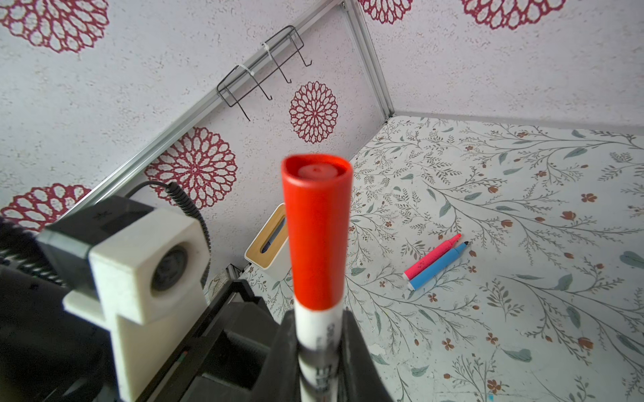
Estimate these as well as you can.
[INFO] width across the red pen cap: 0.013 meters
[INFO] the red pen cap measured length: 0.038 meters
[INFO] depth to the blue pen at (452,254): 0.379 meters
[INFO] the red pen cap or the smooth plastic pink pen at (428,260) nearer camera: the red pen cap
